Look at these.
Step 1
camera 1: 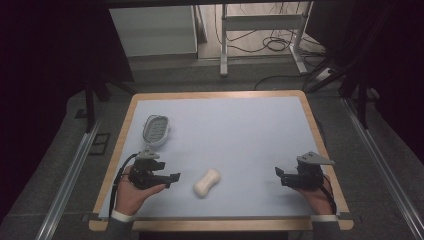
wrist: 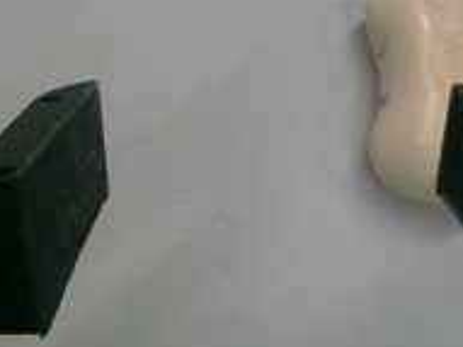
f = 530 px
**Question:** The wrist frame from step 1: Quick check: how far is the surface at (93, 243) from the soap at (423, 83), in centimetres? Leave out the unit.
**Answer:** 12.4

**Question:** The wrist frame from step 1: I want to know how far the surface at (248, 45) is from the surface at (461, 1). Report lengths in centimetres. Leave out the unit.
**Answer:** 8.3

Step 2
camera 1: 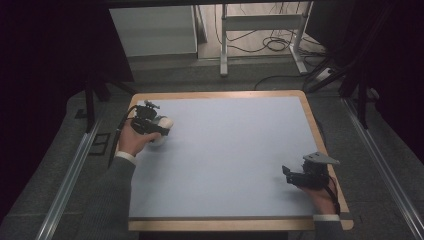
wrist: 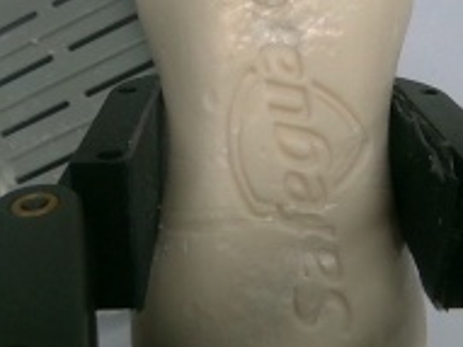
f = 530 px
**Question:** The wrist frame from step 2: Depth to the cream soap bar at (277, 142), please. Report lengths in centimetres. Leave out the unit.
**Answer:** 7.7

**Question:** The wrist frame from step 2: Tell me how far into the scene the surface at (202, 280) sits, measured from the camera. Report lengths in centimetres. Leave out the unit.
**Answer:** 7.6

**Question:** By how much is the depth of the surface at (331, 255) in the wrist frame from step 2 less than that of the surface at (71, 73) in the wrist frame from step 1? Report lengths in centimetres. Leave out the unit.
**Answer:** 11.4

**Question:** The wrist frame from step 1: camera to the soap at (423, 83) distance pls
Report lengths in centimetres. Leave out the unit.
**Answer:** 18.1

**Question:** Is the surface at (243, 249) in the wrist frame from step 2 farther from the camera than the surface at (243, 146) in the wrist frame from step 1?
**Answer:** No.

